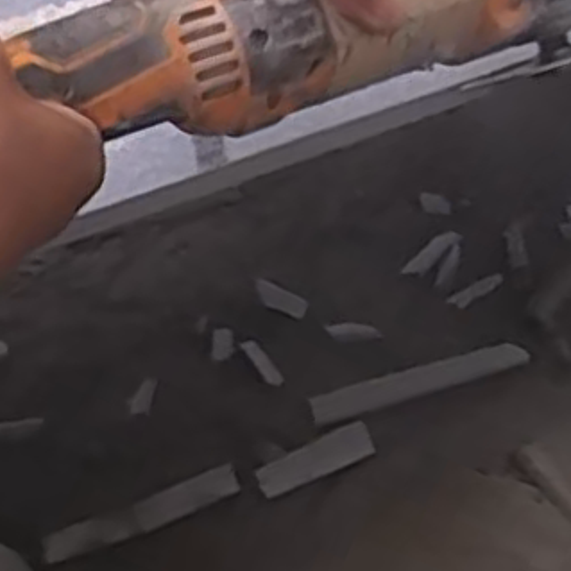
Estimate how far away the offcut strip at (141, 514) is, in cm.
66.2
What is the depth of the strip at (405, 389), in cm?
69.9
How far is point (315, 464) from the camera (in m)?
0.666
